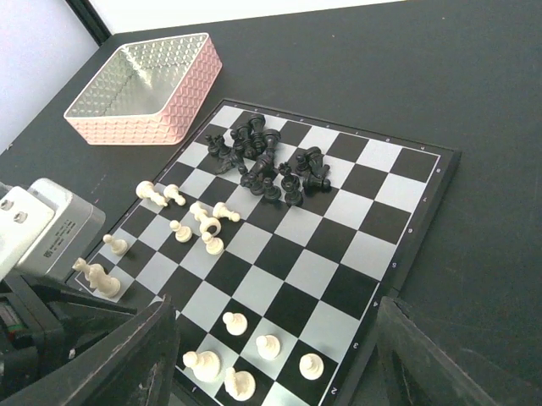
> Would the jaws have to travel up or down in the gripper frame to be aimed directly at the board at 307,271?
It's down in the gripper's frame.
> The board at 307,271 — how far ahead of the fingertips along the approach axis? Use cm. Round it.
About 14 centimeters.
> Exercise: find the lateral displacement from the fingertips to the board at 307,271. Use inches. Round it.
1 inch right.
